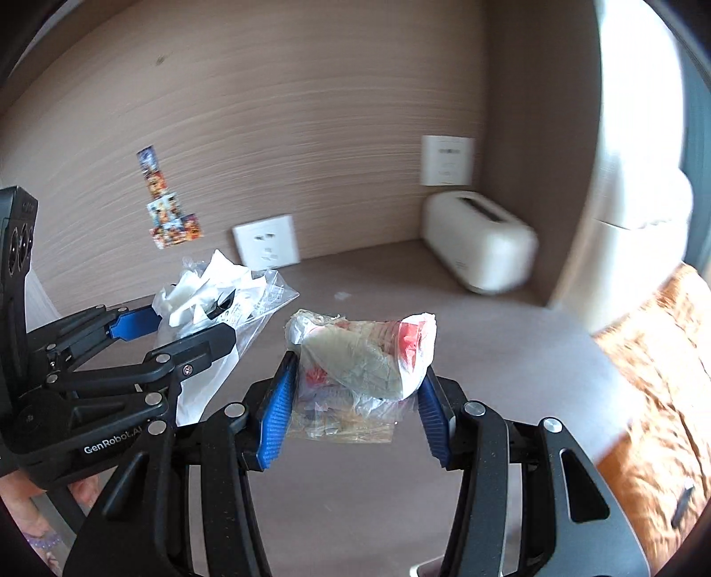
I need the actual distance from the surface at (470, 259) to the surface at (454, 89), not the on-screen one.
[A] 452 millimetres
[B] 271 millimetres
[B] 271 millimetres
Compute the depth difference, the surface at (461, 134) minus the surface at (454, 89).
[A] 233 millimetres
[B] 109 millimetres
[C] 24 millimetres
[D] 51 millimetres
[D] 51 millimetres
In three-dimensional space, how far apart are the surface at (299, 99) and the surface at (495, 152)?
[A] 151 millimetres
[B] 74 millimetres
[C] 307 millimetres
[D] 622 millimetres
[C] 307 millimetres
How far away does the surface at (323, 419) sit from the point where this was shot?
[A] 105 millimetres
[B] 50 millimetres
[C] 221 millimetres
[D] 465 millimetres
[A] 105 millimetres
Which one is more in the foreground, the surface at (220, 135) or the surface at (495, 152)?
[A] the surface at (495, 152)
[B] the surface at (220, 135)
[B] the surface at (220, 135)
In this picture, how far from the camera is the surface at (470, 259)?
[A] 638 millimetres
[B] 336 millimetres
[B] 336 millimetres
